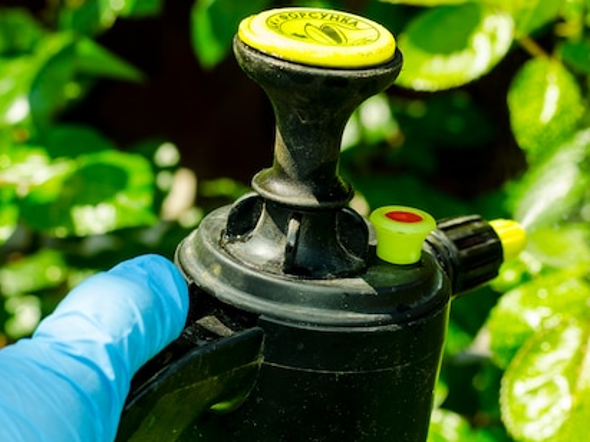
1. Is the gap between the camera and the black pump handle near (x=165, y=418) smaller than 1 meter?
Yes
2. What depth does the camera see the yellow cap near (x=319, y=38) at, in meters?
0.440 meters
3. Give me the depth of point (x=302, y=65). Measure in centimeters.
42.5 centimeters
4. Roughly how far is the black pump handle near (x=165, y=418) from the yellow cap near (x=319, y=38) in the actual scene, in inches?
4.3 inches
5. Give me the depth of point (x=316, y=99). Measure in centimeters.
43.7 centimeters
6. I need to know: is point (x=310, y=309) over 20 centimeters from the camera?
Yes
